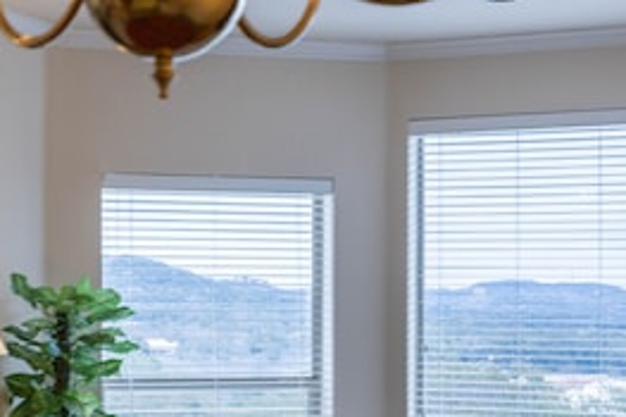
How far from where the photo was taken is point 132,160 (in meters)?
6.53

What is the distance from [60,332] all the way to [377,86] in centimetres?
214

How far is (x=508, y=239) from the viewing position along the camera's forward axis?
6.78 m

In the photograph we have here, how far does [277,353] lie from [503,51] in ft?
5.94

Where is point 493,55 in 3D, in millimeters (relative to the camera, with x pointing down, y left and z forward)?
(-727, -862, 6815)

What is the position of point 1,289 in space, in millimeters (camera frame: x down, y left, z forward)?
(356, 1381, 6040)

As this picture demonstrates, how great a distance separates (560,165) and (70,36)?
239 cm

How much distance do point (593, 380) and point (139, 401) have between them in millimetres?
2138

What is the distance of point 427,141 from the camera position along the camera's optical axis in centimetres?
694

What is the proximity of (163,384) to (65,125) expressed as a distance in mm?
1308

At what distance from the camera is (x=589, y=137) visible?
668 cm

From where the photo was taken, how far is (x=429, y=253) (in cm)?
689

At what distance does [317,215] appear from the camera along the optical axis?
6829mm

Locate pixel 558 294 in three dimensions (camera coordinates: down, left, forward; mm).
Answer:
(410, -1158, 6682)

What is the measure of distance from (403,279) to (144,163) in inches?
55.6

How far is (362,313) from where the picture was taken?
6858mm

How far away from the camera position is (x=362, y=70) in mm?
6934

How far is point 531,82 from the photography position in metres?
6.76
